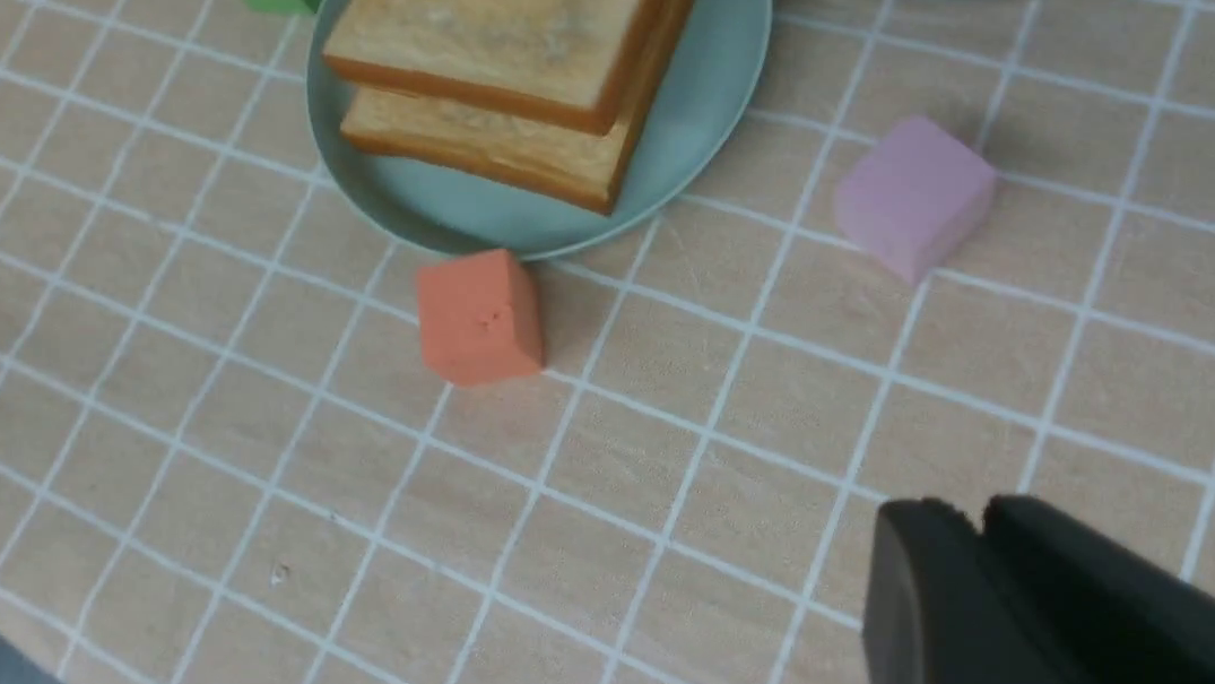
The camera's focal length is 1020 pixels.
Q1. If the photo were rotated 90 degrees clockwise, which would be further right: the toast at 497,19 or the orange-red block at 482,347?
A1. The toast

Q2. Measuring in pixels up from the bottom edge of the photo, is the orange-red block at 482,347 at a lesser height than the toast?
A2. Yes

